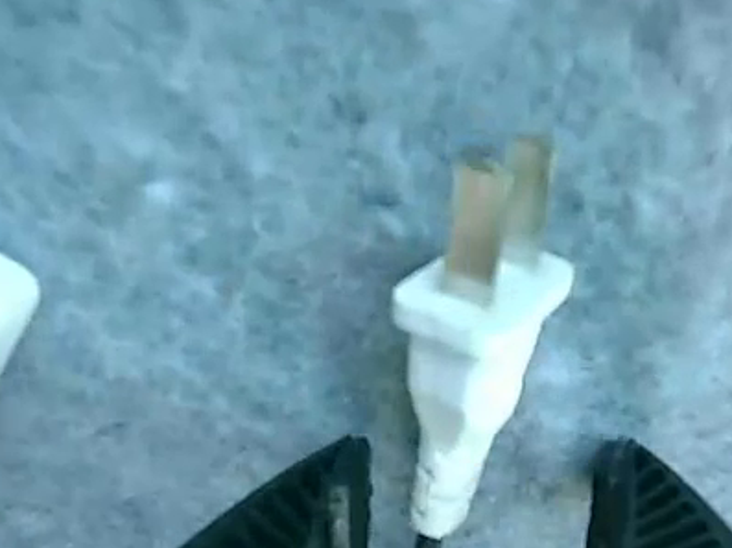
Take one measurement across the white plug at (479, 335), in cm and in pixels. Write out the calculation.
Actual size ≈ 1.8 cm
Edges: (393, 296), (529, 359)
Size in pixels = √((529 - 393)² + (359 - 296)²) = 150 px
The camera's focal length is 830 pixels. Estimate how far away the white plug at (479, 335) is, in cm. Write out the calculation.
Depth = focal length · actual size / size in pixels = 830 · 1.8 / 150 = 10.0 cm
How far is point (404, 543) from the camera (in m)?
0.127
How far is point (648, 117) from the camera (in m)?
0.099
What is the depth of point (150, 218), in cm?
10.5
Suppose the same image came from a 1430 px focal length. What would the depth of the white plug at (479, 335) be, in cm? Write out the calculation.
Depth = focal length · actual size / size in pixels = 1430 · 1.8 / 150 = 17.2 cm
